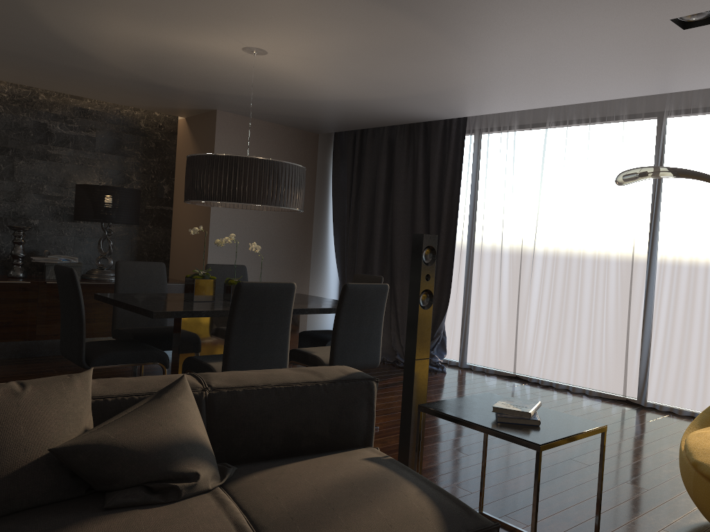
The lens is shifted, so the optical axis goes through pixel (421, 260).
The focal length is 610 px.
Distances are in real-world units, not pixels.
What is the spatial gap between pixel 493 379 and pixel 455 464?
2468mm

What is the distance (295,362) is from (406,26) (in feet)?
7.29

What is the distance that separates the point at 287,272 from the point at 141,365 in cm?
344

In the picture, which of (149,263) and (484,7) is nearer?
(484,7)

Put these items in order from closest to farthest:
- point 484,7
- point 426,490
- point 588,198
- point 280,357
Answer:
point 426,490, point 484,7, point 280,357, point 588,198

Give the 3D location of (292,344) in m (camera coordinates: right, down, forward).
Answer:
(-0.95, 0.63, 4.51)

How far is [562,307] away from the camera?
564cm

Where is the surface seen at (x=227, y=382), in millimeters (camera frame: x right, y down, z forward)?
(-709, 446, 2216)

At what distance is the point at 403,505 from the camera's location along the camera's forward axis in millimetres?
1832

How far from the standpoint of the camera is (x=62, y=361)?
538 cm

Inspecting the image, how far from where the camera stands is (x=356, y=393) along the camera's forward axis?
8.01 ft

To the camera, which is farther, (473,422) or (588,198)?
(588,198)

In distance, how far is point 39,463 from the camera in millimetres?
1635

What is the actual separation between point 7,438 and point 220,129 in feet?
16.8

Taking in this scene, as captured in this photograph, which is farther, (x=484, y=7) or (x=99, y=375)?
(x=99, y=375)

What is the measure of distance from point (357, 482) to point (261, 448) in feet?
1.51

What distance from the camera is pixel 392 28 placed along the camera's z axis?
363cm

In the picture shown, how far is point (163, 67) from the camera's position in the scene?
190 inches

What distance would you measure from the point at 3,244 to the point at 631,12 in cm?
589

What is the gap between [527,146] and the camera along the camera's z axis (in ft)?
19.4

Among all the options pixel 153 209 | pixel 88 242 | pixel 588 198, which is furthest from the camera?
pixel 153 209

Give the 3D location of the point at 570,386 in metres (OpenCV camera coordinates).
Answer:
(1.35, 1.15, 5.54)

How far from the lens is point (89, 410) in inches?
72.9
